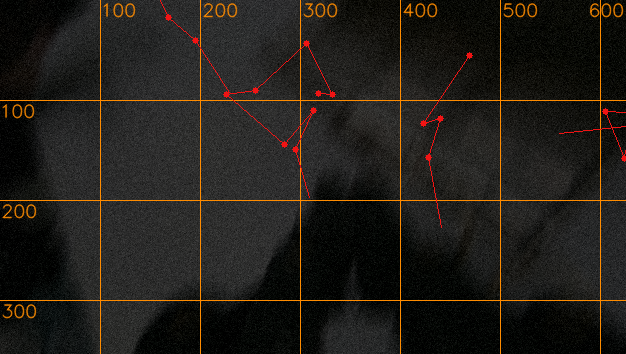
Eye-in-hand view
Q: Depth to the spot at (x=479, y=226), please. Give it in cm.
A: ~16.5 centimeters
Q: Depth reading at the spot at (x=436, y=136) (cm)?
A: ~19.7 centimeters
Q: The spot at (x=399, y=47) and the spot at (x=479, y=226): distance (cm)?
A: ~14.6 centimeters
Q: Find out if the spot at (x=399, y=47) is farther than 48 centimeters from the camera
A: nope
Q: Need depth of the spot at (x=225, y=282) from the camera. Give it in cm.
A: ~19.6 centimeters
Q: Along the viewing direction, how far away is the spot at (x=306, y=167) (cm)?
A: ~21.7 centimeters
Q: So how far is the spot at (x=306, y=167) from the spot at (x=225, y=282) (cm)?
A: ~8.9 centimeters
